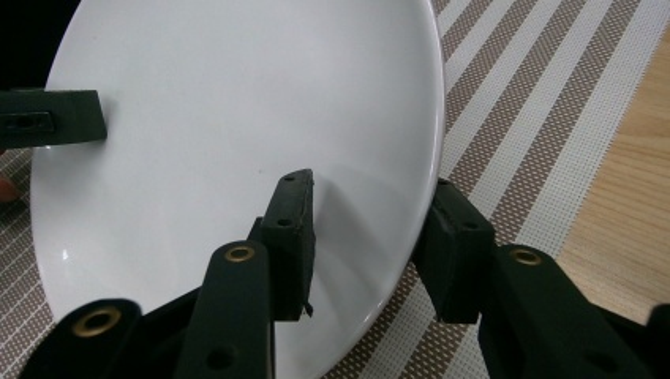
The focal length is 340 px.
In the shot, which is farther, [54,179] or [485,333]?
[54,179]

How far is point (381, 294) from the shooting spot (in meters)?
0.082

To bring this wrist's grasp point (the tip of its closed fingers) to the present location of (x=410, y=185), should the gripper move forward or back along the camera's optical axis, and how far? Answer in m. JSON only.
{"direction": "back", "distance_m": 0.029}

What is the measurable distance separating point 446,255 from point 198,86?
114 mm

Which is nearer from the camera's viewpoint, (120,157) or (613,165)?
(613,165)

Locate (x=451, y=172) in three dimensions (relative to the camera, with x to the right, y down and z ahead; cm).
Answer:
(5.1, -0.7, 14.9)

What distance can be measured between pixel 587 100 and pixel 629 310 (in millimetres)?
92

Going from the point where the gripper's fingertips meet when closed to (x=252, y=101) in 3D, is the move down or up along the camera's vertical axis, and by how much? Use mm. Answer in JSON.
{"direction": "up", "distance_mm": 36}

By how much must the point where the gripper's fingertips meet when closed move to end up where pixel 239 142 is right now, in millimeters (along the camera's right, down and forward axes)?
(-42, -23, 7)

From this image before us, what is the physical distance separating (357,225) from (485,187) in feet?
0.256

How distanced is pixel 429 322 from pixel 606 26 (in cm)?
17.6

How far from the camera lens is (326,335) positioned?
0.084 metres

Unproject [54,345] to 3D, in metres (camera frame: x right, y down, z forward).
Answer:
(-0.040, 0.022, 0.049)

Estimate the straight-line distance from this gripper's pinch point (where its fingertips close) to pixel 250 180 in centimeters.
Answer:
3.8

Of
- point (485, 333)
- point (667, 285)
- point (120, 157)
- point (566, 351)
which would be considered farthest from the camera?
point (120, 157)

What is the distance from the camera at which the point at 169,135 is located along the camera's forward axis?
0.142 m

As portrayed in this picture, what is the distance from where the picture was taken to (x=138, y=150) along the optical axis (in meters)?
0.152

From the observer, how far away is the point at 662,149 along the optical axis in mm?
135

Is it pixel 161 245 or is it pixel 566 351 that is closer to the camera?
pixel 566 351

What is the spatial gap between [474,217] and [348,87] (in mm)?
48

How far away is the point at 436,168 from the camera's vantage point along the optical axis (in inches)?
3.18

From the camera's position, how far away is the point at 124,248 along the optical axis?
0.476 ft

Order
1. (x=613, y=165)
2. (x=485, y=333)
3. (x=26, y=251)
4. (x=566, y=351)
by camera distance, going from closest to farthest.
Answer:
(x=566, y=351), (x=485, y=333), (x=613, y=165), (x=26, y=251)

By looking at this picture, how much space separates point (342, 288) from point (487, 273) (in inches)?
1.36

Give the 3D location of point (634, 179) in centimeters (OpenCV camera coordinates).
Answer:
(11.6, -0.4, 13.2)

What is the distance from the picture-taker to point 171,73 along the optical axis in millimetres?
146

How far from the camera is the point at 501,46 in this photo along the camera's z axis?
0.594 ft
